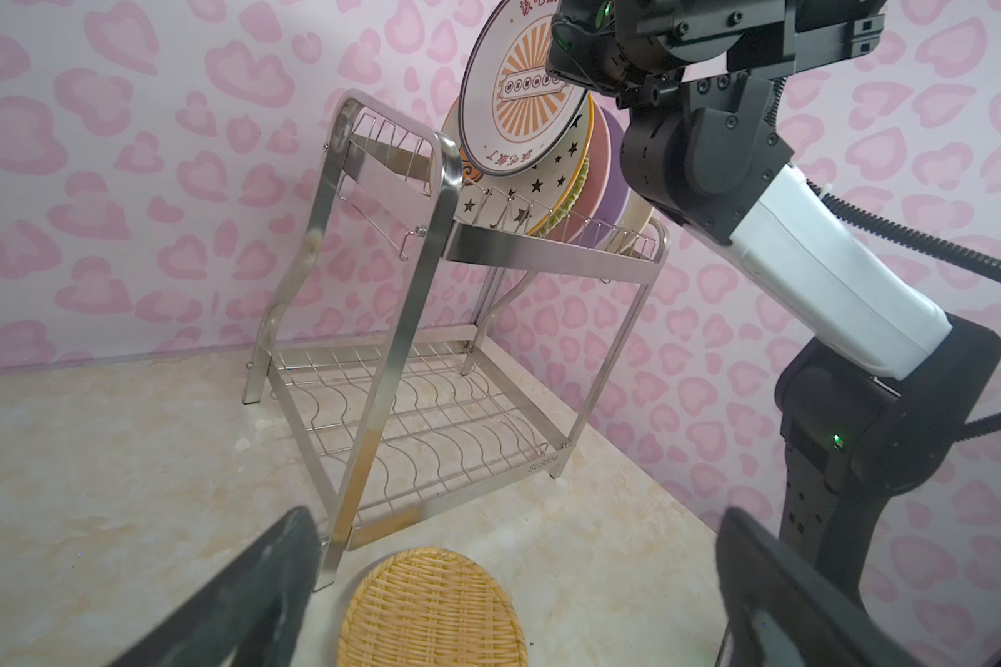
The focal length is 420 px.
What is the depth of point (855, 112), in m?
0.667
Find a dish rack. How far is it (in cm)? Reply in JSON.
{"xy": [417, 428], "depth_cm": 64.6}
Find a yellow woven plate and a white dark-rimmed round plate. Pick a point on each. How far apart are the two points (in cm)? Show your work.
Yellow woven plate: pixel (430, 611), depth ≈ 41.7 cm
White dark-rimmed round plate: pixel (517, 108), depth ≈ 46.2 cm
Offset in the image plane ≈ 49.4 cm
Depth offset = 46.2 - 41.7 = 4.5 cm
Distance = √(offset in the image plane² + depth offset²) = √(49.4² + 4.5²) = 49.6 cm
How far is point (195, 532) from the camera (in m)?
0.402
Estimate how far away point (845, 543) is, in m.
0.349
